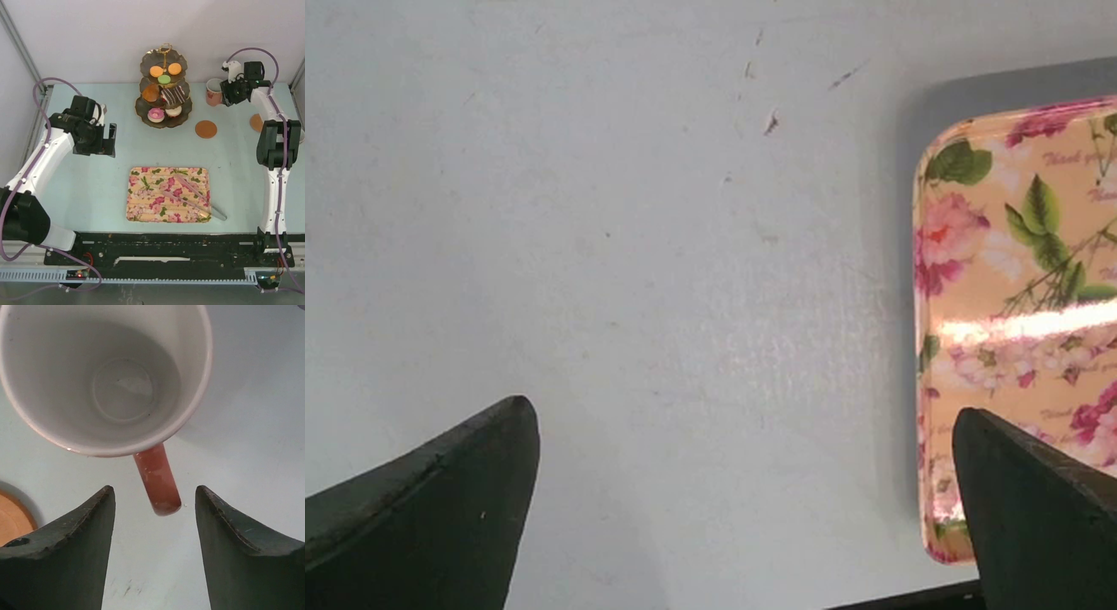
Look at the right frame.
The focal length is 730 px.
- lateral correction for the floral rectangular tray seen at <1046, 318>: Right
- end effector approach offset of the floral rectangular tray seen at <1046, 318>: 0.124 m
